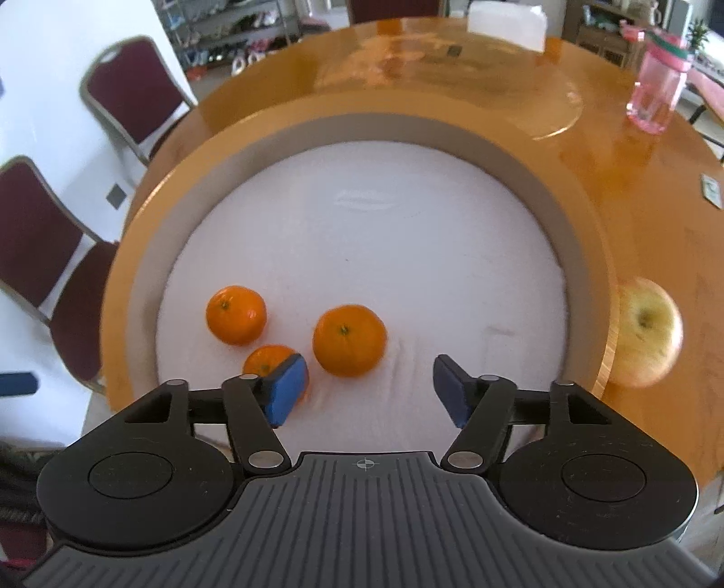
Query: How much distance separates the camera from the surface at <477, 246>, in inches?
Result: ~10.3 in.
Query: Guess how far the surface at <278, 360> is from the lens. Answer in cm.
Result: ~19.5 cm.
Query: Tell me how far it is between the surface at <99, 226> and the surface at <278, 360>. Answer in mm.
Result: ~1381 mm.
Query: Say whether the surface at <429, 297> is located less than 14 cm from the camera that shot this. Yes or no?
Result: No.
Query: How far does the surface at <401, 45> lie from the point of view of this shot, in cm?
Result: ~42.3 cm.
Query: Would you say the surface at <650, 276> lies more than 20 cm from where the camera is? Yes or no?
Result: Yes.
